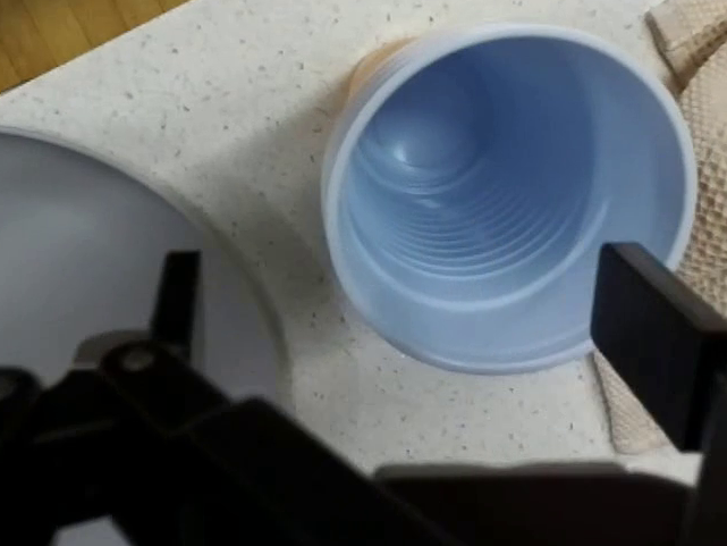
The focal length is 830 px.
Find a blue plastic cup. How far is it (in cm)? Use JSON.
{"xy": [508, 156], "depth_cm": 29.5}
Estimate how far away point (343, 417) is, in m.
0.38
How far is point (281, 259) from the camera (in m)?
0.36
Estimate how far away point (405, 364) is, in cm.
37.0
